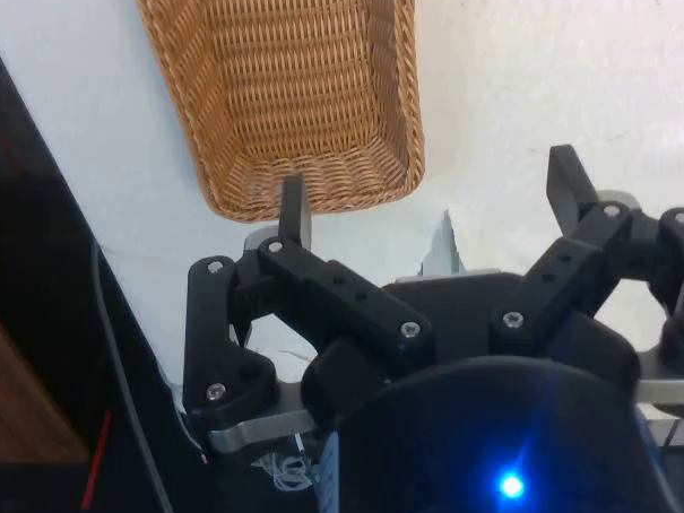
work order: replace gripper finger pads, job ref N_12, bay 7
[request] Range to the basket seen at (219,156)? No need to be exact.
[reply] It's roughly 60 centimetres from the lens.
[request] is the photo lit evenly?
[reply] no, the white surface is bright while the left side is very dark.
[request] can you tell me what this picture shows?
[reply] a black robot gripper with its two fingers open is over a white surface, next to an empty brown woven basket.
[request] At what distance from the camera does the spot at (356,156) appear? No need to be exact.
[reply] That's 63 centimetres.
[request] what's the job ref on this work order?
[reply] it's N_12
[request] Need the farther of the spot at (166,214) and the spot at (31,391) from the camera.
[reply] The spot at (31,391), I'd say.
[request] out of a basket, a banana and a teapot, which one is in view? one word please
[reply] basket
